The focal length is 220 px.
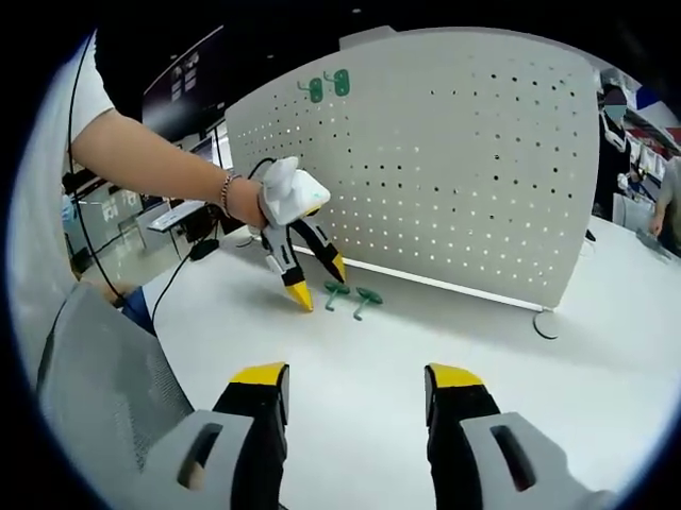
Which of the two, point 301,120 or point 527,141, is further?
point 301,120

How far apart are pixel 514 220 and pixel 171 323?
569mm

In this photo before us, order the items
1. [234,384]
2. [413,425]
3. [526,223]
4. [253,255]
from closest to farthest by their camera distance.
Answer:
[234,384], [413,425], [526,223], [253,255]

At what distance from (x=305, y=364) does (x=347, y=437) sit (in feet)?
0.33

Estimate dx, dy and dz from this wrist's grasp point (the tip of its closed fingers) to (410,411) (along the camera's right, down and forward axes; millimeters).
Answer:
(43, 90, 50)

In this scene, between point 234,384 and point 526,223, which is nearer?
point 234,384

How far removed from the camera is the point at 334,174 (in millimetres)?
345

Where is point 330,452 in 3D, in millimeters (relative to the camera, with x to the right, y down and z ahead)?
(-21, 172, 147)

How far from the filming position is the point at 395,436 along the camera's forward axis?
15.7 cm

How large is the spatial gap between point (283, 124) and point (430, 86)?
0.878 feet

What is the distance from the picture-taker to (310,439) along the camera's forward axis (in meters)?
0.16

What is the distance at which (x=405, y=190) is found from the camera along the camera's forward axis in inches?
11.63

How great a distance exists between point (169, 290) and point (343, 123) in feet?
1.68

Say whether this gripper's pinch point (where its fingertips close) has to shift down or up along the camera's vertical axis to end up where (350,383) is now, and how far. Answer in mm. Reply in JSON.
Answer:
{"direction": "down", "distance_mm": 74}

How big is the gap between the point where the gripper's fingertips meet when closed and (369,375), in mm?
116

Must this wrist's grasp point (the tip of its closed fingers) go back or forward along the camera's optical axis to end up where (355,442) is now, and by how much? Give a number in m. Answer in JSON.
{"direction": "forward", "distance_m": 0.028}

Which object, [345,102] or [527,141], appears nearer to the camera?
[527,141]

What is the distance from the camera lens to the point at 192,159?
22.7 cm

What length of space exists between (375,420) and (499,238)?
0.26 m

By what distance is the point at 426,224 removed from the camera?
30.4 cm

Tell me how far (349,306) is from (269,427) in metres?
0.27

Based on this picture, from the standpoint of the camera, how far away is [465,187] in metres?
0.25

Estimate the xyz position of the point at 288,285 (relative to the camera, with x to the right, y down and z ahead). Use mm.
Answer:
(-87, 32, 293)

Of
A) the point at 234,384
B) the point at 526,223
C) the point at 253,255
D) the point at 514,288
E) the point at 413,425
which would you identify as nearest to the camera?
the point at 234,384

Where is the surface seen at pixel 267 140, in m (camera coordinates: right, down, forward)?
(-0.174, -0.244, 0.385)

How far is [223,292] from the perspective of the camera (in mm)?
379

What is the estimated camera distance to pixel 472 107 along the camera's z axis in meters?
0.19
